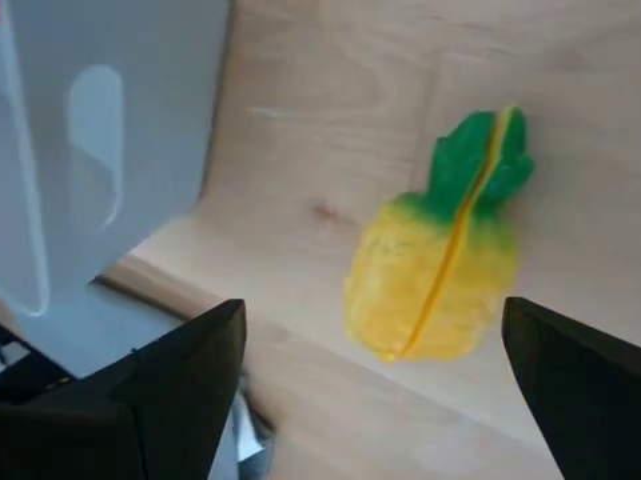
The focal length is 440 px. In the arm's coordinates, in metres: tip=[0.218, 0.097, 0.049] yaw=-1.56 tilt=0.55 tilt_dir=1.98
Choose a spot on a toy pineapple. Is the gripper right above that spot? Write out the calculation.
Toy pineapple: at (429, 280)
Going straight down, the gripper lands at: (405, 275)
Gap right in the image ≈ 0.007 m
Gap up in the image ≈ -0.001 m
Image right, in the arm's axes = (cos(yaw), sin(yaw)) = (cos(-1.56), sin(-1.56)) = (0.011, -1.000)
Image up, in the arm's axes = (-sin(yaw), cos(yaw)) = (1.000, 0.011)
Move = gap right * image right + gap up * image up = 0.007 * (0.011, -1.000) + (-0.001) * (1.000, 0.011) = (-0.001, -0.007) m
Goal = tip + move = (0.218, 0.097) + (-0.001, -0.007) = (0.217, 0.090) m
Length of the move = sqrt((-0.001)^2 + (-0.007)^2) = 0.007 m
Lined up (within 0.02 m)? 0.007 < 0.02, so yes
